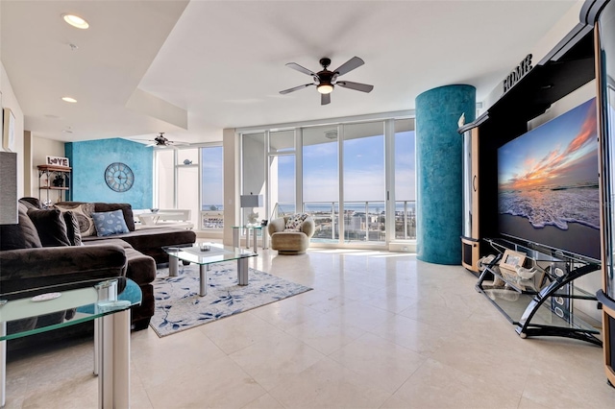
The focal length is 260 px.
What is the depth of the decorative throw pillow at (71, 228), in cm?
233.8
